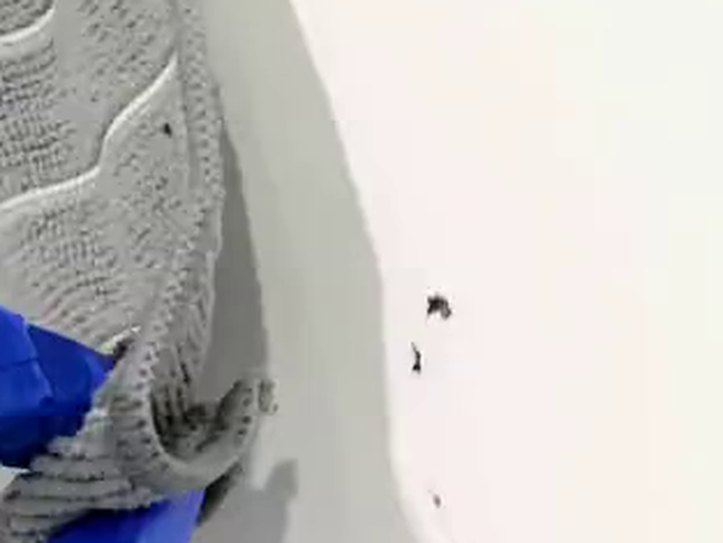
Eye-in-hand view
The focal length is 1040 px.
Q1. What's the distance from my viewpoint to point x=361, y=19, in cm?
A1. 15.7 centimeters

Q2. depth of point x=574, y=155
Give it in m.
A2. 0.146 meters

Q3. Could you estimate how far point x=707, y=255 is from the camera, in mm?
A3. 140 millimeters

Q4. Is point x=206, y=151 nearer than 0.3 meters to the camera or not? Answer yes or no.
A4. yes

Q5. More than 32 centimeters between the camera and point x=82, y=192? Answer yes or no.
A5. no

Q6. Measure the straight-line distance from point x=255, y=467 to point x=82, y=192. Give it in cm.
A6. 5.4 centimeters

